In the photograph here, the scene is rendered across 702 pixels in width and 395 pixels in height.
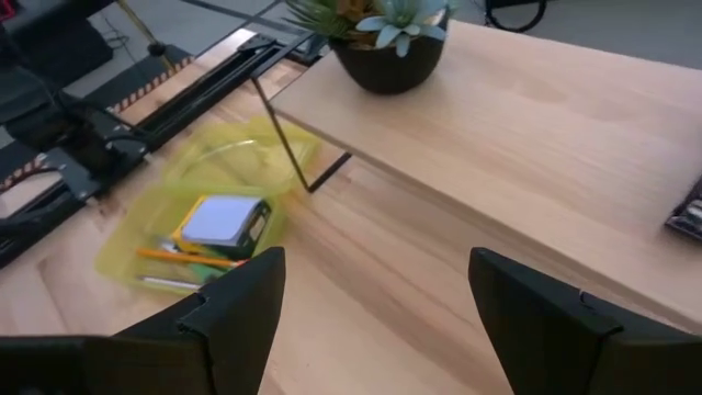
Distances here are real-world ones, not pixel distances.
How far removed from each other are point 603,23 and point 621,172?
219.6 cm

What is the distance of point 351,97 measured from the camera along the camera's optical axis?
33.8cm

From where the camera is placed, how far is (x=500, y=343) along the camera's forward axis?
3.55 inches

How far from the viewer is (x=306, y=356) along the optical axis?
1.144ft

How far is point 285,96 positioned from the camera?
36.4 centimetres

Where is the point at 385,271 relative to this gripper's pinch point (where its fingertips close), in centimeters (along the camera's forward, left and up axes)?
(27.6, -3.1, -5.8)

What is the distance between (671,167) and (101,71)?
145.87 inches

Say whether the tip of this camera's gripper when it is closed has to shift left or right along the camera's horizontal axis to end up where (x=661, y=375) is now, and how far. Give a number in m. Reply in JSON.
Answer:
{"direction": "right", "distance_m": 0.033}

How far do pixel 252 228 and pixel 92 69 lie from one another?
3503 mm

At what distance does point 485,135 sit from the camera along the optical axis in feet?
0.895

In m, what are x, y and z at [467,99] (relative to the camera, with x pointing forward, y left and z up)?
(0.301, -0.102, 0.085)

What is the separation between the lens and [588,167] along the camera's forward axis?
0.236 meters

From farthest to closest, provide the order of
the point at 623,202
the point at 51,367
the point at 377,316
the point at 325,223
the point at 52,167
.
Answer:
the point at 52,167, the point at 325,223, the point at 377,316, the point at 623,202, the point at 51,367

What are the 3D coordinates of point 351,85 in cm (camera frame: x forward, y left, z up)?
(34.9, -0.5, 11.3)

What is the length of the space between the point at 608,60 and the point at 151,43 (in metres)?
1.426

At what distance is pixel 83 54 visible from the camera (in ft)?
9.585

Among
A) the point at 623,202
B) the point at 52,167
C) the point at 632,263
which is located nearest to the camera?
the point at 632,263

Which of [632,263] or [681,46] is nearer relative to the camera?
[632,263]

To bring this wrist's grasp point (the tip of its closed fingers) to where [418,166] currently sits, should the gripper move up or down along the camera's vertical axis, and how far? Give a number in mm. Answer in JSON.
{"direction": "up", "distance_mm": 44}

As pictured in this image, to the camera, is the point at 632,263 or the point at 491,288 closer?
the point at 491,288

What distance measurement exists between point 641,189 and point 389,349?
0.236m

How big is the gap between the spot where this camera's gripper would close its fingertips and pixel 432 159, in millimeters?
178

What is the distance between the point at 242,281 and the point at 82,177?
0.640 m

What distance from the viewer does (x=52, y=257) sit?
51.1 cm

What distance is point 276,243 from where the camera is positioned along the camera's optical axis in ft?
1.438

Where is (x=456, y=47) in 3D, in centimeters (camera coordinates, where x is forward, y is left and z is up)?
(34.8, -10.8, 14.9)

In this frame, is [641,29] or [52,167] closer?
[52,167]
